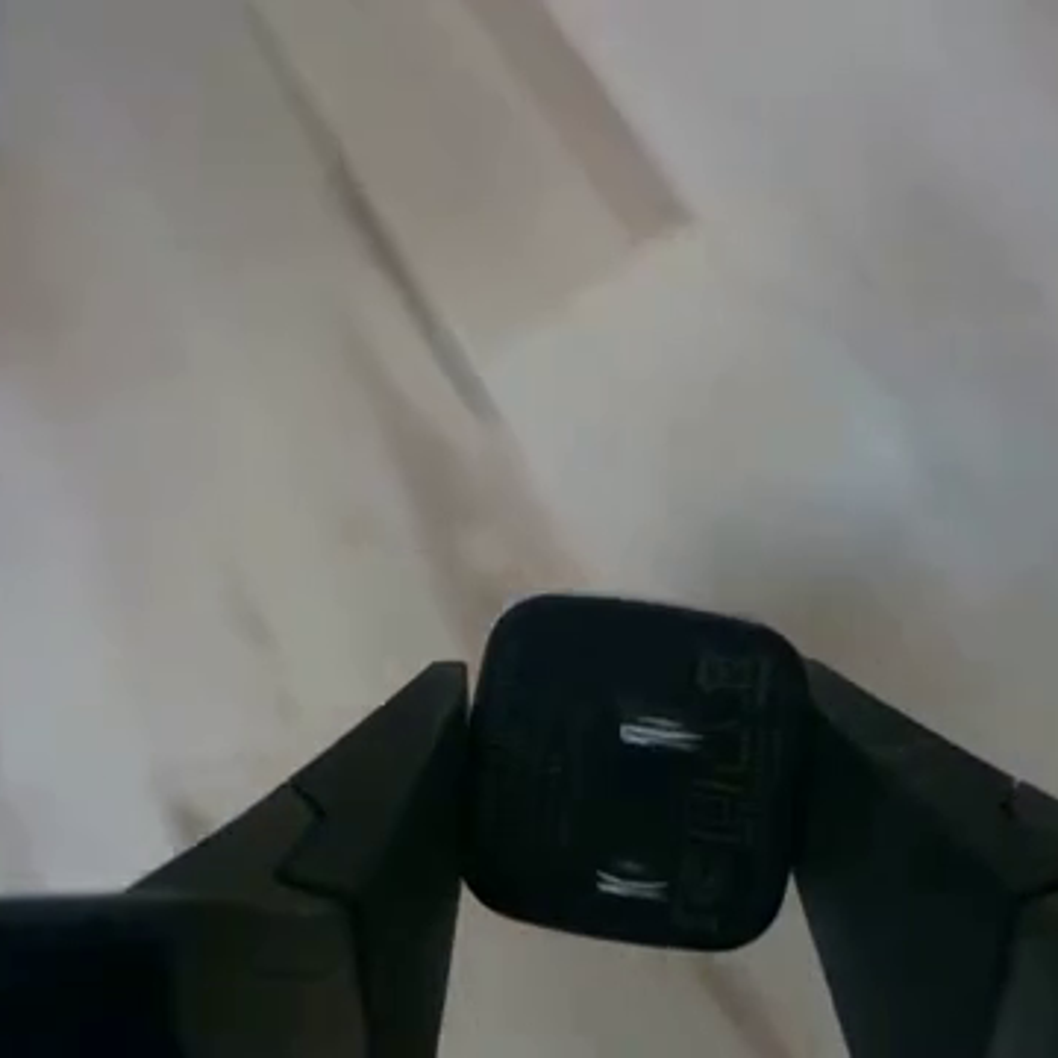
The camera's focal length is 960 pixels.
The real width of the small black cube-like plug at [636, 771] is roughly 33 mm.
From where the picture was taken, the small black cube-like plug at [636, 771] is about 93 mm away.
